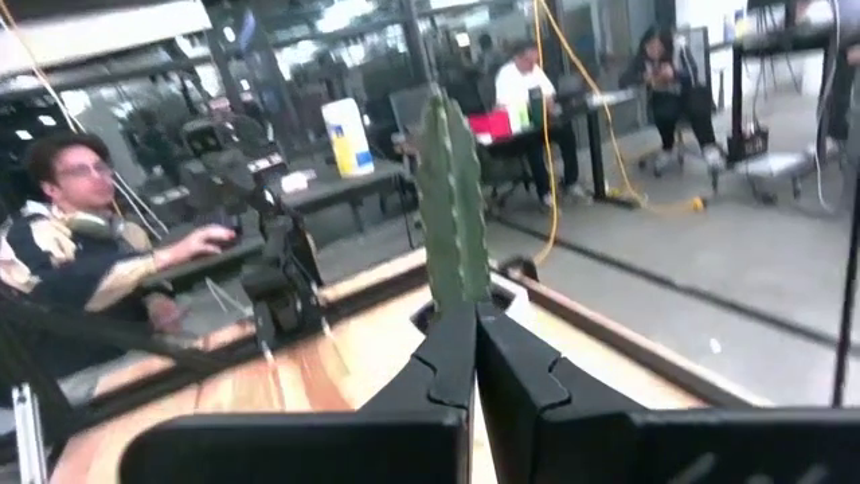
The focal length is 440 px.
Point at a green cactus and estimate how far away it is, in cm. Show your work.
Pixel: (454, 202)
Opposite edges: (420, 207), (482, 201)
Size in pixels = √((482 - 420)² + (207 - 201)²) = 62 px
Real size ≈ 6.1 cm
Distance from the camera = focal length · real size / size in pixels = 440 · 6.1 / 62 = 43.3 cm
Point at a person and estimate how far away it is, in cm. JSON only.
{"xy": [66, 242], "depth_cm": 123.1}
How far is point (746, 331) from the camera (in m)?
1.771
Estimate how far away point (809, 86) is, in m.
3.631
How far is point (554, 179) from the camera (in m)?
3.393
